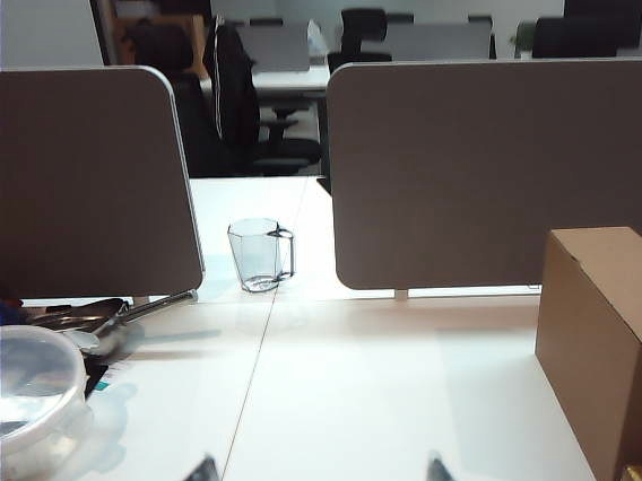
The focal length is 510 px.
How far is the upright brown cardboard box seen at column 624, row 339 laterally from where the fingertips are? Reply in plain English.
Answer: The left/right displacement of the upright brown cardboard box seen at column 624, row 339 relative to the tool tip is 211 mm right.
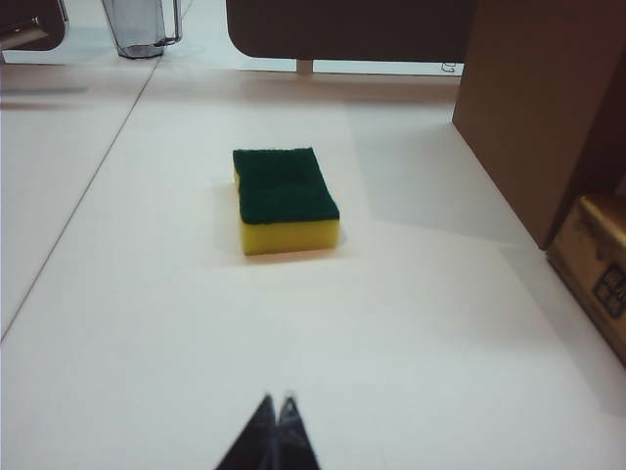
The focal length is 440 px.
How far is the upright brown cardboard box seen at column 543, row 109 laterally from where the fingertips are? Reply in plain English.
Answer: The left/right displacement of the upright brown cardboard box seen at column 543, row 109 relative to the tool tip is 171 mm right.
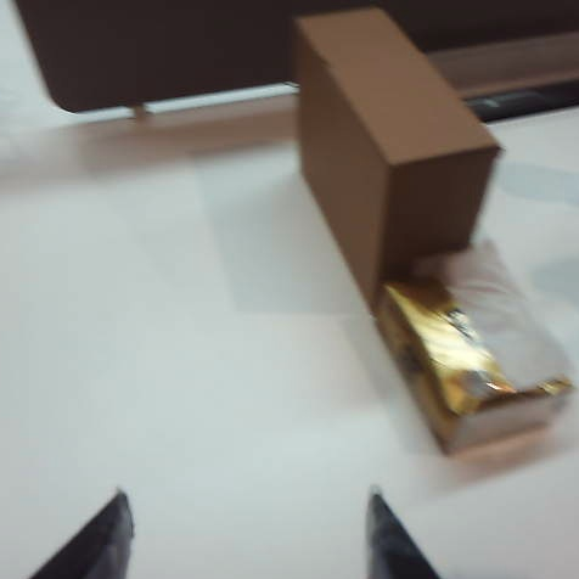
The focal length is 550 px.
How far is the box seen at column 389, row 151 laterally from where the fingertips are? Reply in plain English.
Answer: The left/right displacement of the box seen at column 389, row 151 relative to the tool tip is 70 mm right.
